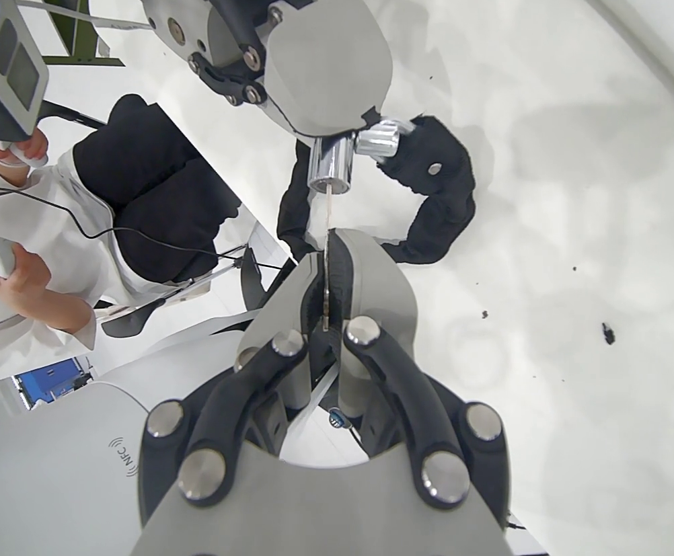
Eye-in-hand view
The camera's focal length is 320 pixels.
Query: Estimate the camera's range to pixel x=109, y=507.
Result: 26.3 cm
Query: Estimate the camera's range to pixel x=356, y=526.
Result: 5.5 cm
Query: Estimate the camera's range to pixel x=17, y=137.
Result: 10.5 cm
